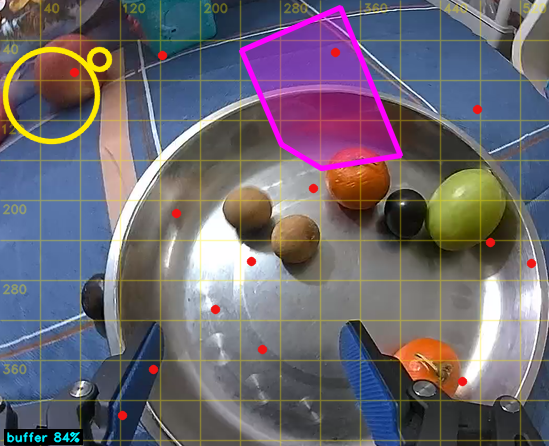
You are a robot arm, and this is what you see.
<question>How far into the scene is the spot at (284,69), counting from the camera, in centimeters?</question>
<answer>roughly 24.9 cm</answer>
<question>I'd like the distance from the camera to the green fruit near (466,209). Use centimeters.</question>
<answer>roughly 14.3 cm</answer>
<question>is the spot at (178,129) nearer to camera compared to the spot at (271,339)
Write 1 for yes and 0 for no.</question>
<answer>0</answer>
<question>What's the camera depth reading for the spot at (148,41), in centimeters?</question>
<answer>roughly 26.8 cm</answer>
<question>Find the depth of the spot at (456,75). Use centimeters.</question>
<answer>roughly 24.5 cm</answer>
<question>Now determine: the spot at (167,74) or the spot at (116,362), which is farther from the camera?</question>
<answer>the spot at (167,74)</answer>
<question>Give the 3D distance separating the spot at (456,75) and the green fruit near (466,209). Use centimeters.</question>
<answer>roughly 18.5 cm</answer>
